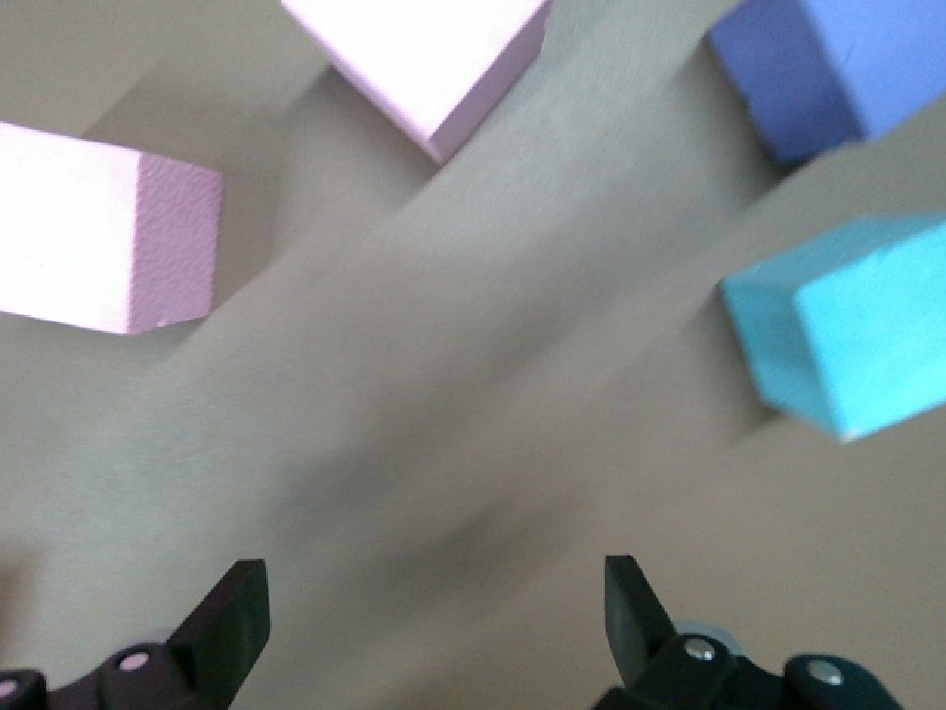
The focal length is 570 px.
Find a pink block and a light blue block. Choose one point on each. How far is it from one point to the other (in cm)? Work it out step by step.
Pink block: at (107, 225), depth ≈ 18.7 cm
Light blue block: at (838, 318), depth ≈ 18.8 cm
Gap across the image ≈ 24.4 cm
Depth gap = 18.8 - 18.7 = 0.1 cm
Distance = √(gap across the image² + depth gap²) = √(24.4² + 0.1²) = 24.4 cm
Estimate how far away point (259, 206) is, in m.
0.238
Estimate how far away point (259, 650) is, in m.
0.143
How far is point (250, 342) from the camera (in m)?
0.249
